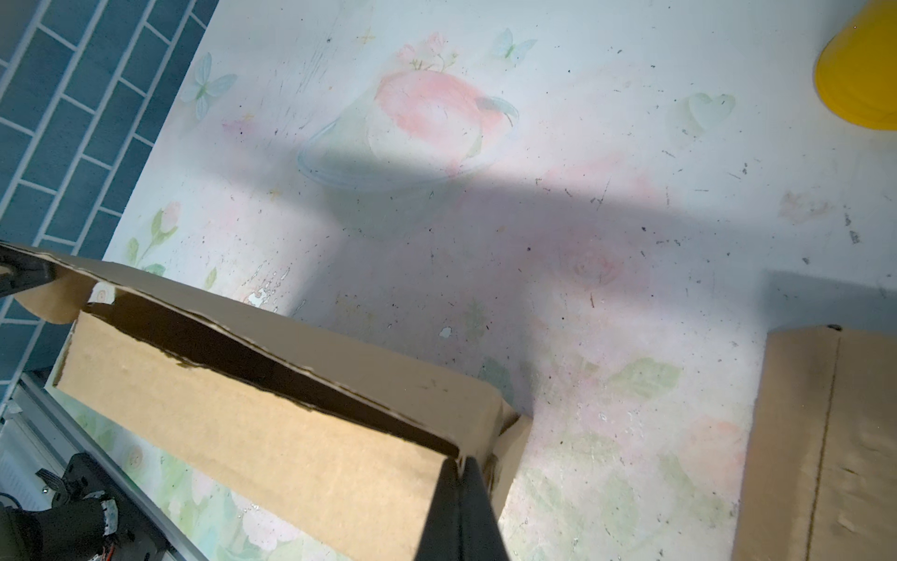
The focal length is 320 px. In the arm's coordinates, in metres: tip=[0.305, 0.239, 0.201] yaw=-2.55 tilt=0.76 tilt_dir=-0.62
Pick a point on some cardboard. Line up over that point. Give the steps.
Cardboard: at (820, 466)
Spot straight below the gripper: (524, 409)
Offset right in the picture ≈ 0.163 m
Offset up in the picture ≈ -0.019 m
Picture right, in the arm's axes = (cos(yaw), sin(yaw)) = (cos(-2.55), sin(-2.55)) = (-0.830, -0.558)
Picture up, in the arm's axes = (-sin(yaw), cos(yaw)) = (0.558, -0.830)
Move = offset right * picture right + offset up * picture up = 0.163 * (-0.830, -0.558) + (-0.019) * (0.558, -0.830) = (-0.146, -0.075) m
New position = tip + move = (0.305, 0.239) + (-0.146, -0.075) = (0.159, 0.164) m
Length of the move = sqrt((-0.146)^2 + (-0.075)^2) = 0.164 m
Already lined up (within 0.02 m)? 0.164 >= 0.02, so no
